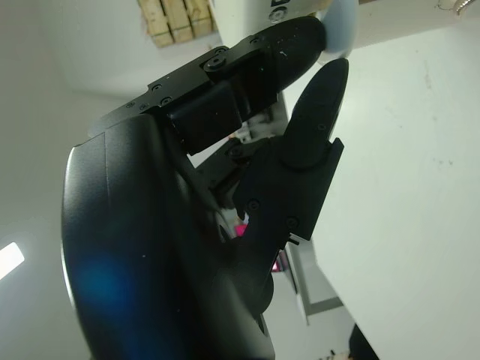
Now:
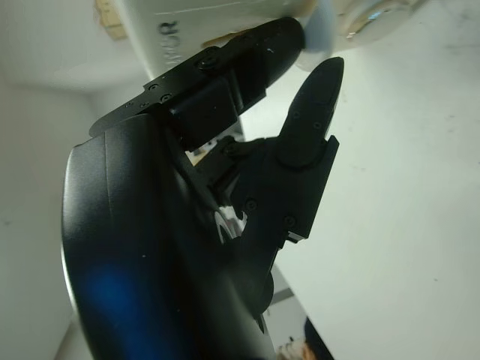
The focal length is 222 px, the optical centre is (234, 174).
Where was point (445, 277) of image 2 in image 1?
out of view
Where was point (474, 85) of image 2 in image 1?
out of view
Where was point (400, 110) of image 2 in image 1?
out of view
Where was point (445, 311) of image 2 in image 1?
out of view
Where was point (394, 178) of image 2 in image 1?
out of view
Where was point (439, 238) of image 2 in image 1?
out of view
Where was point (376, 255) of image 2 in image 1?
[457, 258]
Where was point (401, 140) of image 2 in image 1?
out of view
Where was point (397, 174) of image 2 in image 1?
out of view
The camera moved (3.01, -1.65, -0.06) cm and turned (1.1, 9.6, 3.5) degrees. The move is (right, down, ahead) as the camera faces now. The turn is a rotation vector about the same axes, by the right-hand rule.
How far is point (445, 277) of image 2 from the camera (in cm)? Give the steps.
In image 1: out of view, so can't triangulate
Depth by eye ≈ 18.4 cm
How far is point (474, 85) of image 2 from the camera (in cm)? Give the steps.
In image 1: out of view, so can't triangulate
Depth by eye ≈ 12.4 cm
